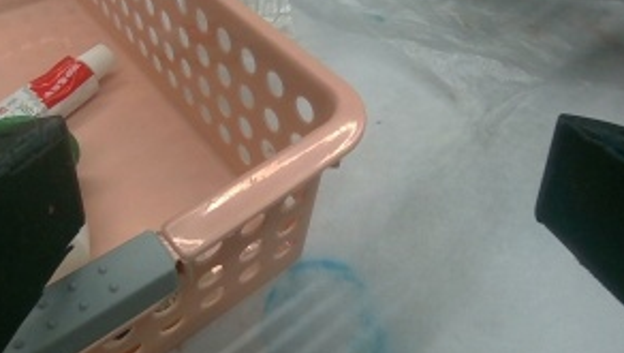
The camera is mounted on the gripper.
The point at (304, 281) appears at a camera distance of 18.4 centimeters.
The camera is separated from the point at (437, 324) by 17.9 centimeters.
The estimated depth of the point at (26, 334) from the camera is 7.8 centimeters.
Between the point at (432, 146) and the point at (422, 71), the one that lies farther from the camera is the point at (422, 71).
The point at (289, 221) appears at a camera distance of 15.4 centimeters.
